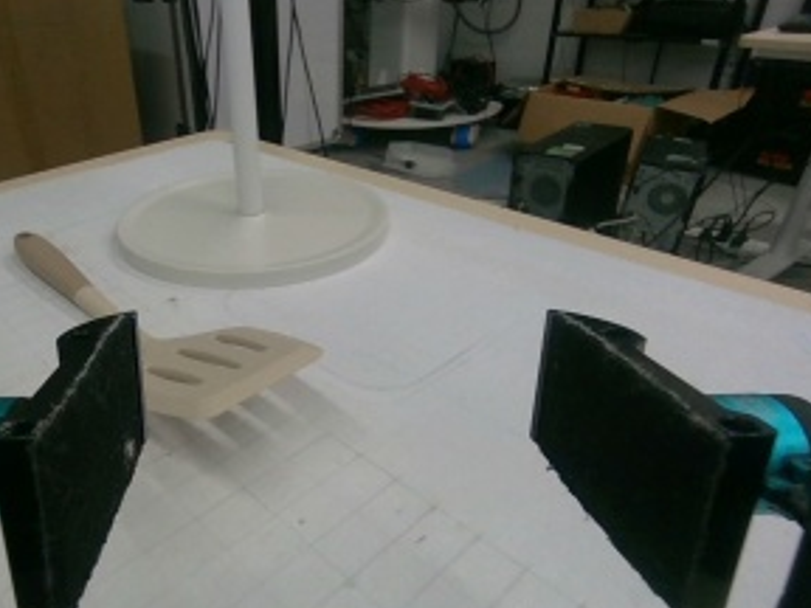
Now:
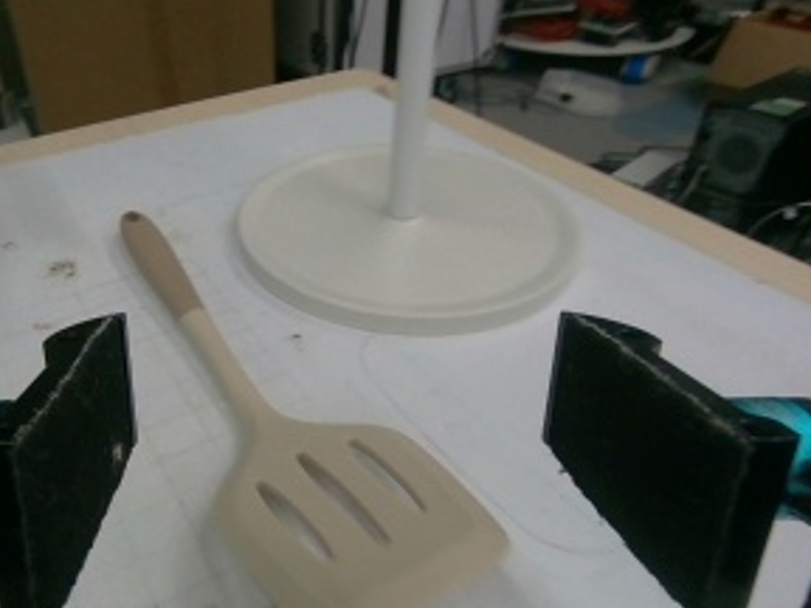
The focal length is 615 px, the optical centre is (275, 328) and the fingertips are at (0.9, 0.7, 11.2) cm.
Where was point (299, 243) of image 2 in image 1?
[170, 238]
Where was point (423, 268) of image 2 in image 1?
[270, 243]
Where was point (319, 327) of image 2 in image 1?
[191, 292]
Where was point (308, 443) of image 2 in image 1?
[184, 344]
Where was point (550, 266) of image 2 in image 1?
[366, 230]
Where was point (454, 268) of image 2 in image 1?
[294, 240]
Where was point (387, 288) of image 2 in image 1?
[243, 257]
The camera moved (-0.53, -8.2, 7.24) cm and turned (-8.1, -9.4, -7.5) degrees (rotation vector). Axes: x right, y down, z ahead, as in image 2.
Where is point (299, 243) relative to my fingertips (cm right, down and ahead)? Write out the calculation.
Same point in image 1: (170, 238)
Lens distortion: small
With the camera's turn undone = (170, 238) rotated by (8.1, 9.4, 7.5) degrees = (289, 142)
Disparity in y = 142 − 243 = -101 px
Pixels from centre = 142 − 328 = -186 px
Depth = (focal length × move down − pixels from centre × move ahead) / disparity = (615 × (-8.2) − (-186) × 7.24) / (-101) = (-5043 − (-1346.64)) / (-101) = -3696.36 / (-101) = 36.6 cm
Right of the camera = (x − centre x) × depth / focal length = (299 − 275) × 36.6 / 615 = 1.4 cm
Down from the camera = (y − centre y) × depth / focal length = (243 − 328) × 36.6 / 615 = -5.1 cm
From the fingertips = (right, down, depth) − fingertips = (1.4, -5.1, 36.6) − (0.9, 0.7, 11.2) = (0.5, -5.8, 25.4) cm
Between the fingers? no
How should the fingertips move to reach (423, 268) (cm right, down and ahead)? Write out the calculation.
Same point in image 1: (270, 243)
Lens distortion: small
With the camera's turn undone = (270, 243) rotated by (8.1, 9.4, 7.5) degrees = (391, 157)
Disparity in y = 157 − 268 = -111 px
Pixels from centre = 157 − 328 = -171 px
Depth = (focal length × move down − pixels from centre × move ahead) / disparity = (615 × (-8.2) − (-171) × 7.24) / (-111) = (-5043 − (-1238.04)) / (-111) = -3804.96 / (-111) = 34.3 cm
Right of the camera = (x − centre x) × depth / focal length = (423 − 275) × 34.3 / 615 = 8.3 cm
Down from the camera = (y − centre y) × depth / focal length = (268 − 328) × 34.3 / 615 = -3.3 cm
From the fingertips = (right, down, depth) − fingertips = (8.3, -3.3, 34.3) − (0.9, 0.7, 11.2) = (7.4, -4.0, 23.1) cm
Between the fingers? no
